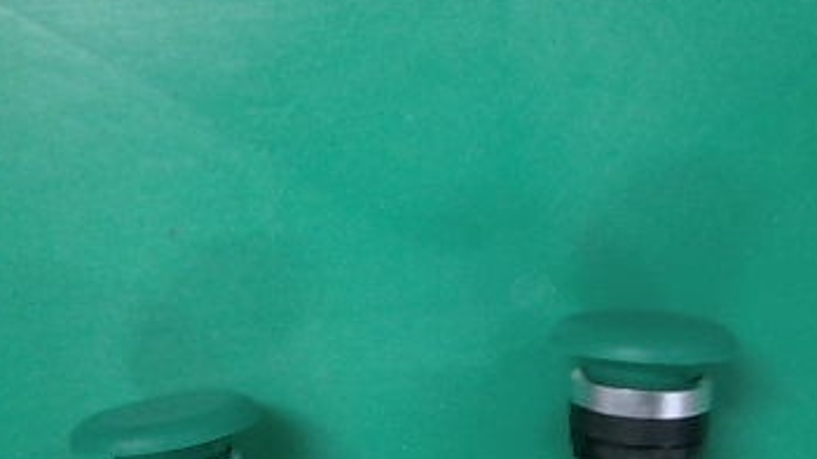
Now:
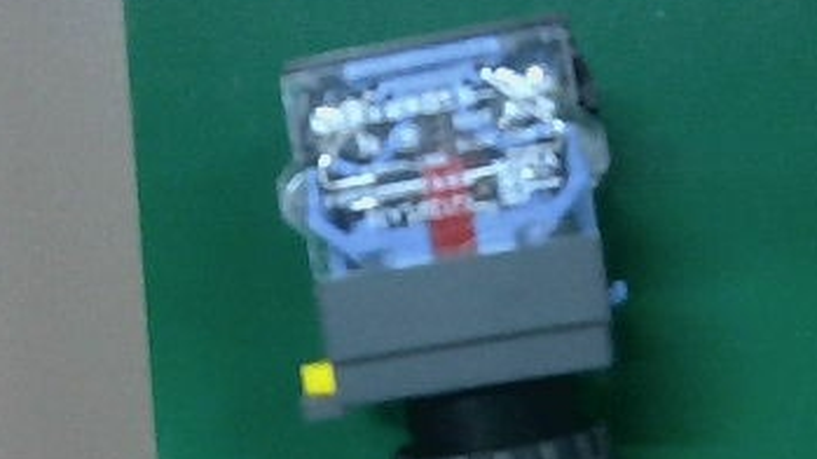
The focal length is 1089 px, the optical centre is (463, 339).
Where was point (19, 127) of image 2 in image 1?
out of view
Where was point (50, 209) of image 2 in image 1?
out of view
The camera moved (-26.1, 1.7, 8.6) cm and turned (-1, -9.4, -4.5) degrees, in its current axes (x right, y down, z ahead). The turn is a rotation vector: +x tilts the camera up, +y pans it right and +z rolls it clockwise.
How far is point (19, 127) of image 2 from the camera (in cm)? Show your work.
In image 1: out of view, so can't triangulate
Depth by eye ≈ 22.9 cm
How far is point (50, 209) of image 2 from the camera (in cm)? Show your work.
In image 1: out of view, so can't triangulate
Depth by eye ≈ 23.0 cm
